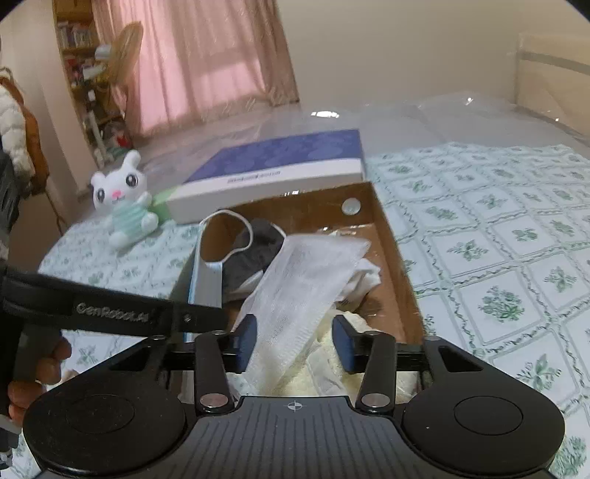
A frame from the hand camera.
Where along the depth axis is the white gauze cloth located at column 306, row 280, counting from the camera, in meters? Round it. 0.21 meters.
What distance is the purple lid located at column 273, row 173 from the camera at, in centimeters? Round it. 44 centimeters.
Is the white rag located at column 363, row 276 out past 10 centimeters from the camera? Yes.
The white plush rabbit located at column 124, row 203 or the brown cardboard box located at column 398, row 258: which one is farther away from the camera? The white plush rabbit.
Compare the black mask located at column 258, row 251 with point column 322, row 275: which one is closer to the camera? Point column 322, row 275.
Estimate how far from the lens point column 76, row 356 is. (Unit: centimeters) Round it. 28 centimeters.
